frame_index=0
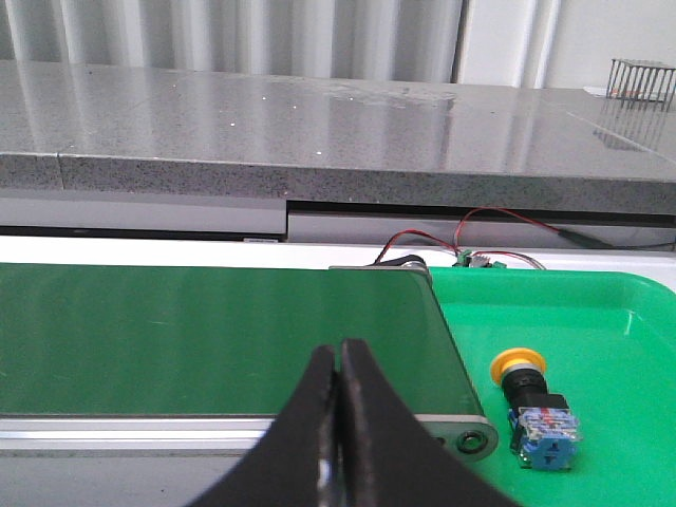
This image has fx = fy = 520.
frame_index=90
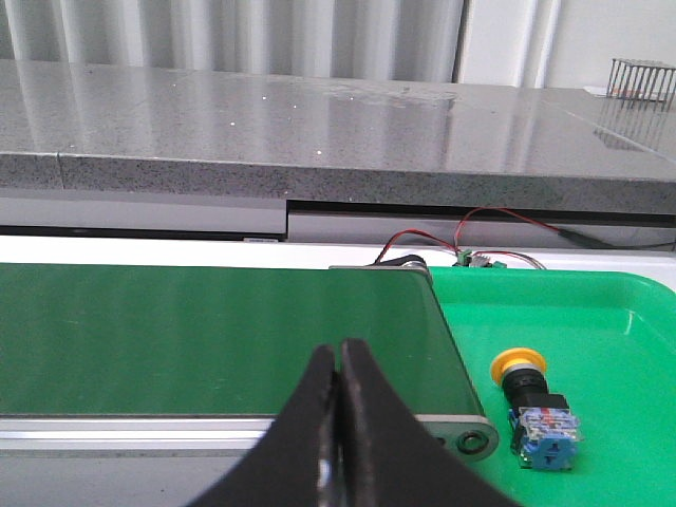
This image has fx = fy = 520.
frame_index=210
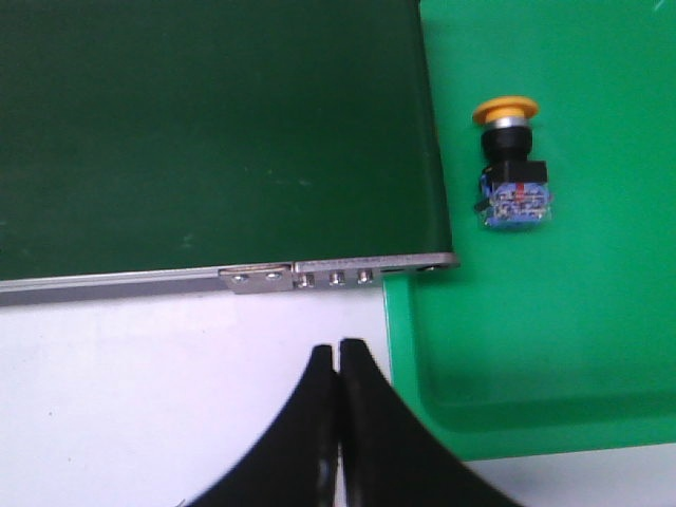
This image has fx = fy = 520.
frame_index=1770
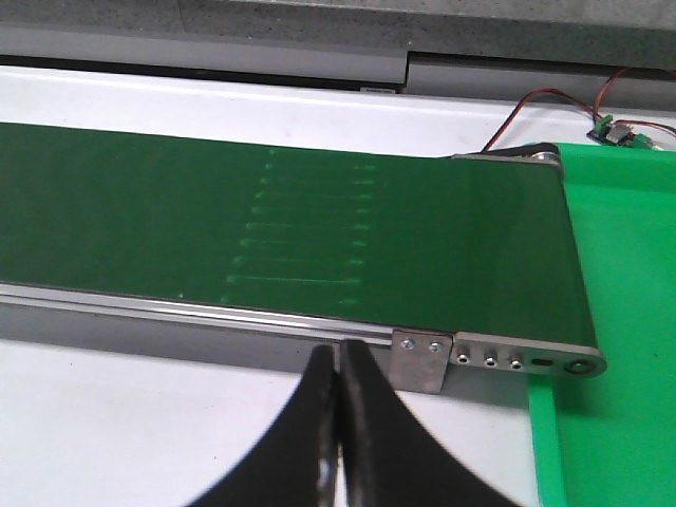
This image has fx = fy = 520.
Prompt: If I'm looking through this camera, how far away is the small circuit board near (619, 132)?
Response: 482mm

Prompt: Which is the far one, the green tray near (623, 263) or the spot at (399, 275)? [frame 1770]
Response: The green tray near (623, 263)

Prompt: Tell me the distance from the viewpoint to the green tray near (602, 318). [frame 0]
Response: 469mm

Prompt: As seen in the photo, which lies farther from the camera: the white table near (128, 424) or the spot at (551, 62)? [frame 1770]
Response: The spot at (551, 62)

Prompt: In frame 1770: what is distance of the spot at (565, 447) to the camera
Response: 310mm

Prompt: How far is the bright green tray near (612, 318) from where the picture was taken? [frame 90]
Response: 470mm

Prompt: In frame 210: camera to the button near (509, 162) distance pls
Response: 301mm

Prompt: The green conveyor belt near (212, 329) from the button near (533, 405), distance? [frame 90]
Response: 204mm

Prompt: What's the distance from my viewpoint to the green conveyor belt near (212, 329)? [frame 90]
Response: 318mm

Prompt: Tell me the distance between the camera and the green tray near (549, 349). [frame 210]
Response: 306mm

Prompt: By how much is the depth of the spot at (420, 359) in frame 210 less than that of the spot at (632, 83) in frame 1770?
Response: 210mm

